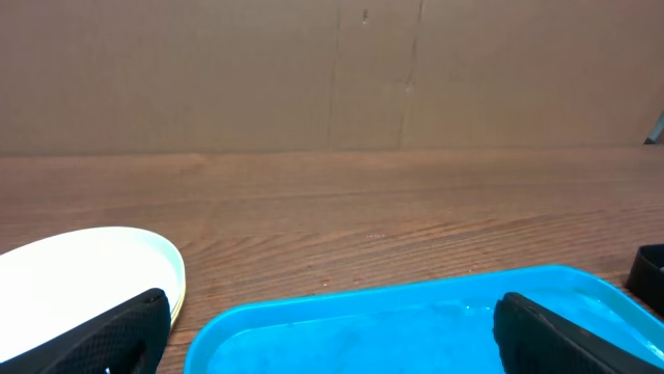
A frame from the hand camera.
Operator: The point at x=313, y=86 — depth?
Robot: 0.591 m
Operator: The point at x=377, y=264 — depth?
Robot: 0.373 m
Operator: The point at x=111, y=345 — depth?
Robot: 0.071 m
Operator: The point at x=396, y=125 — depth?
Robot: 0.660 m
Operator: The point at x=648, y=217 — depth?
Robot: 0.514 m
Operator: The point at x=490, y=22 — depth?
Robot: 0.608 m
